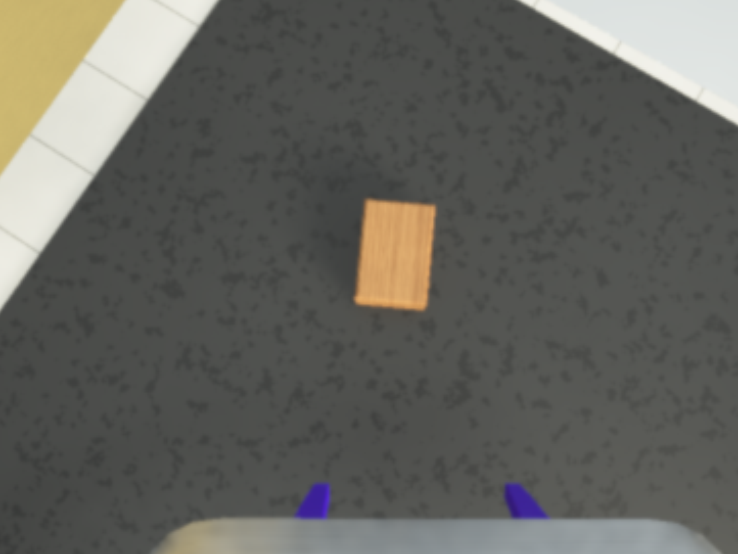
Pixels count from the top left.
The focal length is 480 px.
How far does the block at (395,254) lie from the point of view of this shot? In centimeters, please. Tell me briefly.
23.4cm, roughly.
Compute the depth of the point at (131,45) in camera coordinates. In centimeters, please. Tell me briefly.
Estimated at 28.4cm.
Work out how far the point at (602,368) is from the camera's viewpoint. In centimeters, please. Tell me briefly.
The depth is 24.1cm.
